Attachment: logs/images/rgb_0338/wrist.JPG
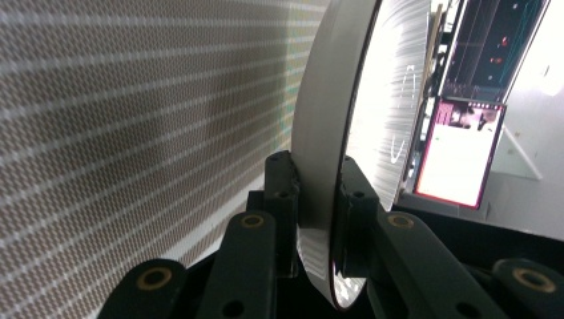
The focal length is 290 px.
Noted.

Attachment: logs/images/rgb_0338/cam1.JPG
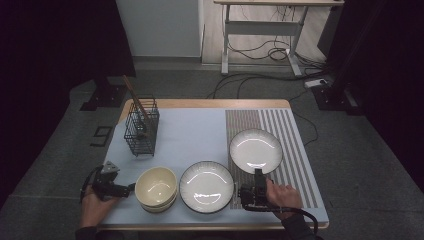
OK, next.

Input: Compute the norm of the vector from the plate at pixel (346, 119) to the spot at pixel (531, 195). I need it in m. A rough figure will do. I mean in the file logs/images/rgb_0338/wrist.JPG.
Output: Around 4.3 m
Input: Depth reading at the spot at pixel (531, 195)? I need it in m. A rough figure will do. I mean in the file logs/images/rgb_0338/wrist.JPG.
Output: Around 3.3 m
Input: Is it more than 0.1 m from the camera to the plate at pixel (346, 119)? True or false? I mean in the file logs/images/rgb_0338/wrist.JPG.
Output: False
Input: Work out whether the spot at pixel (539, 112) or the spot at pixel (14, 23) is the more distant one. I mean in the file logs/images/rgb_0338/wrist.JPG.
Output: The spot at pixel (539, 112)
